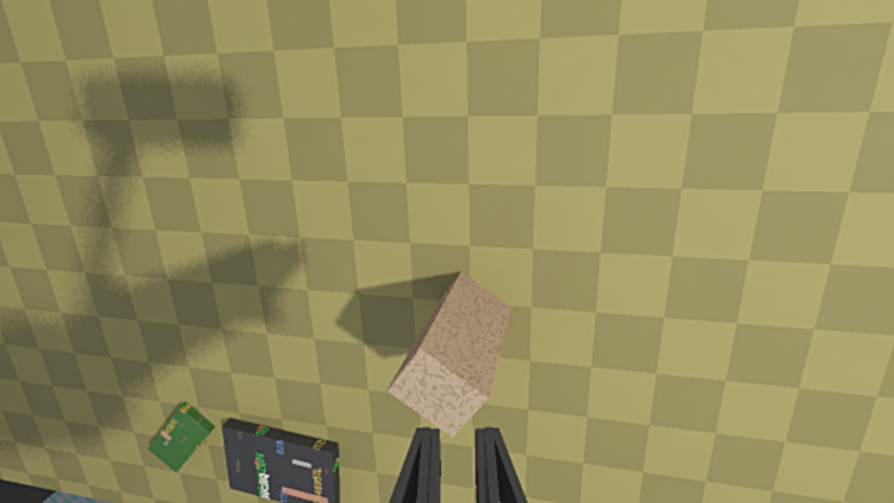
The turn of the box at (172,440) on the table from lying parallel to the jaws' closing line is 49°.
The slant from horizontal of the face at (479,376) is 90°.
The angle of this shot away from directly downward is 24°.
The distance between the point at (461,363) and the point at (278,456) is 249 millimeters.
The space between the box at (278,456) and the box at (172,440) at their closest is 16 millimeters.
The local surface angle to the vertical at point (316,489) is 90°.
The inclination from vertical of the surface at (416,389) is 90°.
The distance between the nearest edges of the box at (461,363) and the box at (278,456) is 160 millimeters.
